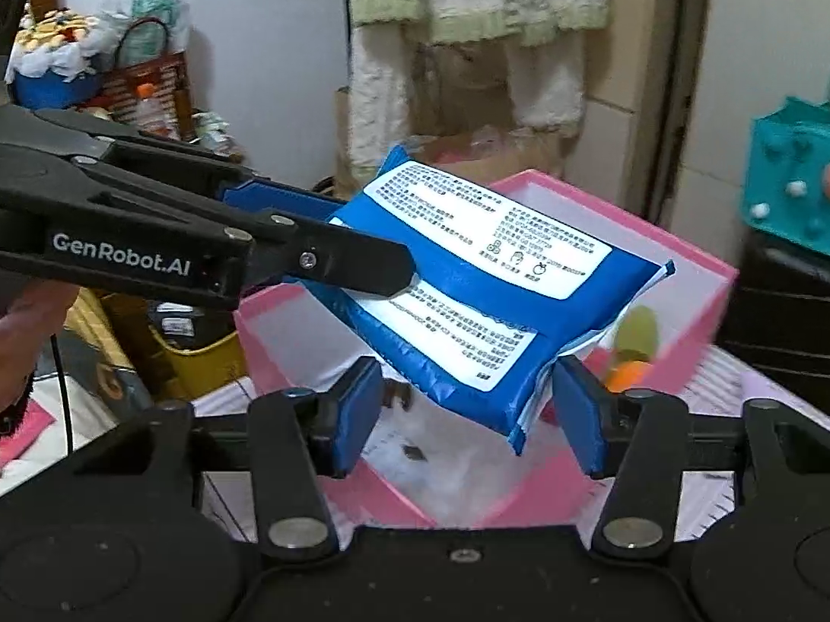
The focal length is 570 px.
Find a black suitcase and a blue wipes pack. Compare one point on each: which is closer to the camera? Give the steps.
Black suitcase: pixel (829, 327), depth ≈ 80.1 cm
Blue wipes pack: pixel (512, 290), depth ≈ 17.0 cm
Depths: 17.0 < 80.1
Closer to the camera: blue wipes pack
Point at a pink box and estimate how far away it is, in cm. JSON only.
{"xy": [297, 344], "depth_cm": 37.8}
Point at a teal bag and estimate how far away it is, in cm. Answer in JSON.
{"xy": [821, 207], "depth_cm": 77.8}
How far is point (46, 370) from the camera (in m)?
0.68
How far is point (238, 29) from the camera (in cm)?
133.9
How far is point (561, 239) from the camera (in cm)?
17.5
